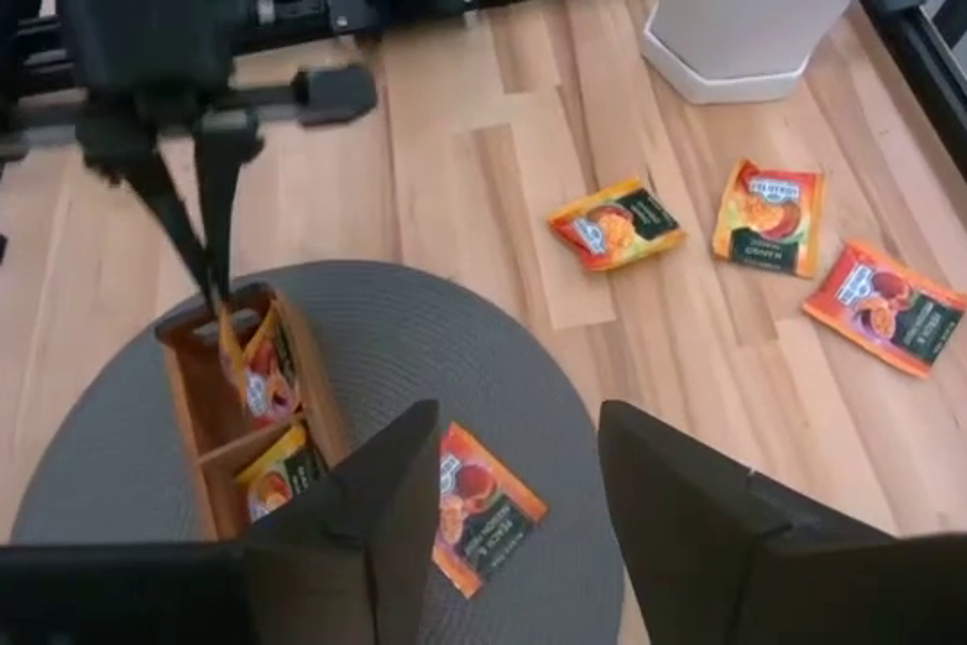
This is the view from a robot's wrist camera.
In image terms, is the white plant pot @ x=729, y=47 left of the end effector? (Y/N)

N

To center the gripper's aim on the white plant pot @ x=729, y=47, which vertical direction in the camera picture?

up

how far ahead along the gripper direction is the white plant pot @ x=729, y=47
(Unit: inches) Round it. Say it as you would aloud.

thirteen inches

